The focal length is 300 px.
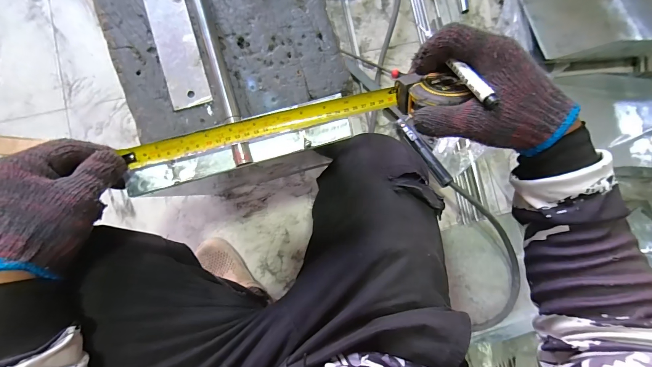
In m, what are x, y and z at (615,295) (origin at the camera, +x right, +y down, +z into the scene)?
(0.240, 0.093, 0.249)

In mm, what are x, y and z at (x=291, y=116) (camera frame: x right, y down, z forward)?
(-37, -72, 322)

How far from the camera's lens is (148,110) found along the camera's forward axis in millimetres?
332

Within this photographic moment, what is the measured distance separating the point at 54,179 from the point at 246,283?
44.2cm

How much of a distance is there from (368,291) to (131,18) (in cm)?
42.1

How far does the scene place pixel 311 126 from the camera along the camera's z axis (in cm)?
32.7

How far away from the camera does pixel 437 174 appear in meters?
0.668

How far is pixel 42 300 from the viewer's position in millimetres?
243

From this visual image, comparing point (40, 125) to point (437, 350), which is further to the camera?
point (40, 125)

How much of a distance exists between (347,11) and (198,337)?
78.6 cm

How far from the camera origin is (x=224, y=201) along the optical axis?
2.361 feet

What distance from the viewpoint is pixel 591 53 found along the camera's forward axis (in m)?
0.746

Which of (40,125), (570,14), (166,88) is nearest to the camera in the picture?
(166,88)

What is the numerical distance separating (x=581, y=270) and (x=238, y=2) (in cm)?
44.5

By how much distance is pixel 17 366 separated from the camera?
0.217 meters

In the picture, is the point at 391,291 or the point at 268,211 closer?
the point at 391,291

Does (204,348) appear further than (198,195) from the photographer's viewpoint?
No

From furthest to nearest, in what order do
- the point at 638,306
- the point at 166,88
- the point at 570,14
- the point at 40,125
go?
the point at 570,14
the point at 40,125
the point at 166,88
the point at 638,306

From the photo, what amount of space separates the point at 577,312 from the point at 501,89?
0.691 ft

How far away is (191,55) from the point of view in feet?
1.111

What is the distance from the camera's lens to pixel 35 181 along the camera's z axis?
0.247 m

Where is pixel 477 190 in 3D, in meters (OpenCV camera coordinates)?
(0.379, 0.018, 0.751)

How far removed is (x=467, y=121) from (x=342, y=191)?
0.774ft
